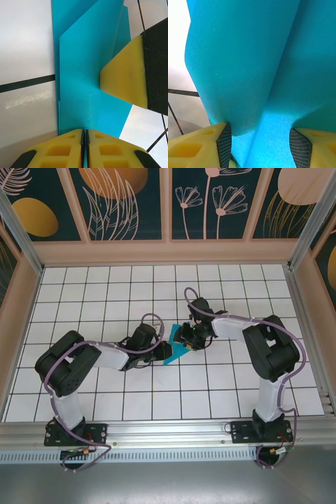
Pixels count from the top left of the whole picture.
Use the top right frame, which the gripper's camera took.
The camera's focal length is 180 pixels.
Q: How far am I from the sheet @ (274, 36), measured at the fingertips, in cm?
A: Around 5.1cm to the sheet @ (274, 36).
